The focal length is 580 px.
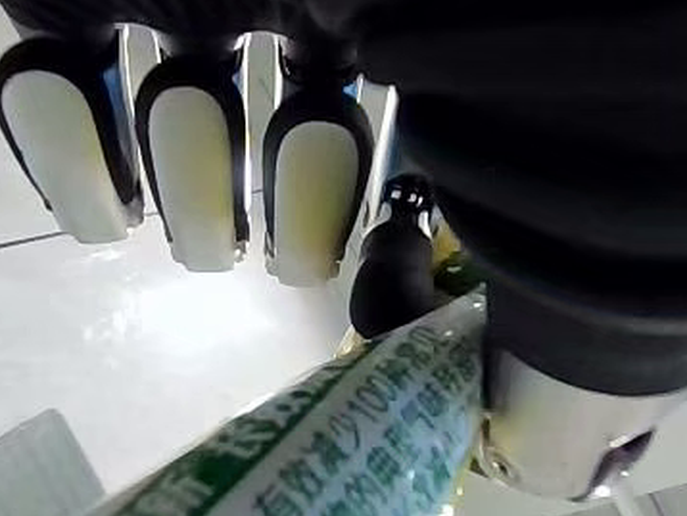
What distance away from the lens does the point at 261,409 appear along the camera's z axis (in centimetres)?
7.5

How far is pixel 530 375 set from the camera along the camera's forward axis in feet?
0.290

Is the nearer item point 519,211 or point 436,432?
point 519,211

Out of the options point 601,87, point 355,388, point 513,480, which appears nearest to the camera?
point 601,87

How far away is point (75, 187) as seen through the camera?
3.99 inches

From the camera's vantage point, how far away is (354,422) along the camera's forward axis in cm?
7.6

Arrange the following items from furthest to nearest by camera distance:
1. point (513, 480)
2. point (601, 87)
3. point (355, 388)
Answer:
point (513, 480), point (355, 388), point (601, 87)

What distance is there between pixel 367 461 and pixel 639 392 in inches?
1.56

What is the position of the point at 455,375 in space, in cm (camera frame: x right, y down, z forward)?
(1.7, 1.9, 9.4)

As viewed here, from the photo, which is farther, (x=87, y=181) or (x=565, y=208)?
(x=87, y=181)

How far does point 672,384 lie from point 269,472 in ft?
0.183

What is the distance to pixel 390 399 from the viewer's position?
0.082 metres

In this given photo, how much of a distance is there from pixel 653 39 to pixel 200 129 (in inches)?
2.73

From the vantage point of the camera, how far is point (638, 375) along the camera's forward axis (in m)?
0.081

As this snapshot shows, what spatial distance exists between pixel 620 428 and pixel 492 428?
2.0cm

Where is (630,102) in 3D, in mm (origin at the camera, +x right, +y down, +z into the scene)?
(25, -14, 54)

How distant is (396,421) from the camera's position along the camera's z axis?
80mm

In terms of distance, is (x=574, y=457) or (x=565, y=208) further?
(x=574, y=457)

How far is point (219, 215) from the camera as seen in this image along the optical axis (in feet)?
0.370

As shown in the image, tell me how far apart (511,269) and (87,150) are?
2.83 inches

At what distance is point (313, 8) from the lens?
69 millimetres

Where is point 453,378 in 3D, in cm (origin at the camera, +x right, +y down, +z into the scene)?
(1.7, 1.9, 9.3)

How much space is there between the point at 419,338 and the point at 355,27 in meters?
0.049
